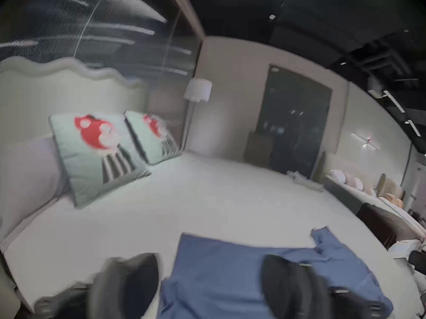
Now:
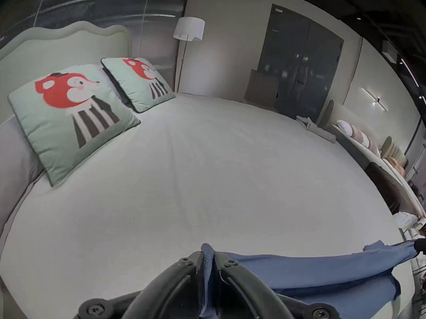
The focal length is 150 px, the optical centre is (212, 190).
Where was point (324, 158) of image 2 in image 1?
[307, 206]
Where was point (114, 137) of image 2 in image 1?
[130, 181]
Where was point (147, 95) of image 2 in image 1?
[158, 151]
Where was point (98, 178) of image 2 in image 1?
[116, 209]
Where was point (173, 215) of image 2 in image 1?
[170, 240]
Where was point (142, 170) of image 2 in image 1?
[151, 209]
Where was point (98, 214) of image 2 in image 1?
[115, 232]
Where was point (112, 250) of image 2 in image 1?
[122, 256]
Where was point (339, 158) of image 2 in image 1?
[324, 204]
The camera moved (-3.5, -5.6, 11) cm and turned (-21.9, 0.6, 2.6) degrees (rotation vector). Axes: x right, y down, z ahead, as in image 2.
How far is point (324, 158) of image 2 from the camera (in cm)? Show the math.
In image 1: (307, 206)
Lens distortion: too large to triangulate
Estimated depth ≈ 59.9 cm
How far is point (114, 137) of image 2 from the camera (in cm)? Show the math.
In image 1: (130, 181)
Lens distortion: too large to triangulate
Estimated depth ≈ 42.5 cm
